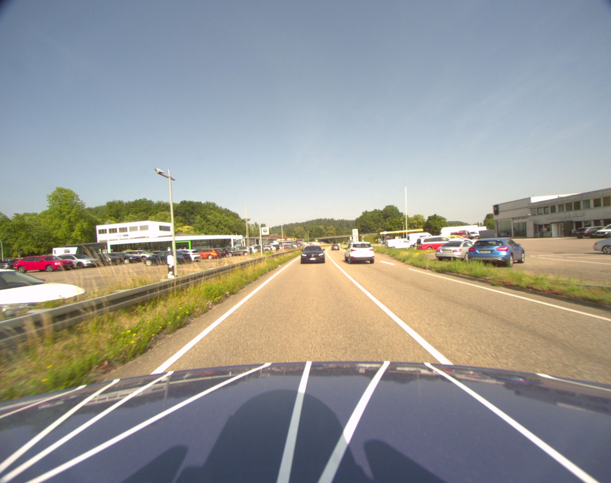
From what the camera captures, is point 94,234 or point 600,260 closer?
point 600,260

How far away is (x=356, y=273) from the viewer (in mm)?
12587

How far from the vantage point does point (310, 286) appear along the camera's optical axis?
9073 millimetres

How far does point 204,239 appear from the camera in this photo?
73216 millimetres

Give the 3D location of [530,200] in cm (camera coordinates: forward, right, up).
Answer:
(4826, 4785, 859)

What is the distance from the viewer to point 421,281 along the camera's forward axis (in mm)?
9569

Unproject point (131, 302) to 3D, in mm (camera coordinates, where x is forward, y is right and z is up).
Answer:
(4246, -3179, -1117)

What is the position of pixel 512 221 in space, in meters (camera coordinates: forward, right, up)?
(53.28, 48.63, 4.68)

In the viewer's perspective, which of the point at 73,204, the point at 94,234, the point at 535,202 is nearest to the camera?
the point at 535,202

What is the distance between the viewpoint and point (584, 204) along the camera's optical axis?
34560mm

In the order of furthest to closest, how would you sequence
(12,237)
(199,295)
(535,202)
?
(12,237), (535,202), (199,295)

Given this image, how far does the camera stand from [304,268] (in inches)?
611

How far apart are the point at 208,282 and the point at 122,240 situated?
205 ft

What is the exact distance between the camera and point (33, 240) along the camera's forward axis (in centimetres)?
5411

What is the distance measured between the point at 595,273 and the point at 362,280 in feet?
31.8

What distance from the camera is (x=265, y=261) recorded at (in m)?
13.9

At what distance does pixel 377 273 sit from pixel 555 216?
4708 centimetres

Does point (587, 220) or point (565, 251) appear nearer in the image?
point (565, 251)

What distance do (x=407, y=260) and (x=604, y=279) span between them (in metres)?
9.31

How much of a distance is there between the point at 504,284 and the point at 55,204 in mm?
93500

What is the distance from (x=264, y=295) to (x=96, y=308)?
4592mm

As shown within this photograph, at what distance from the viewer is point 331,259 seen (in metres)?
23.8
